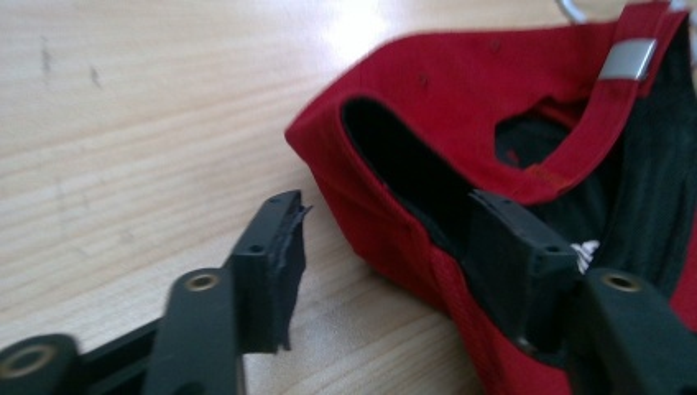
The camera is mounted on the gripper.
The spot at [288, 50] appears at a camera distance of 22 cm.
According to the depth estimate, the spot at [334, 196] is 13 cm from the camera.
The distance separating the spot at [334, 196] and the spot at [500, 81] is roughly 14 cm.
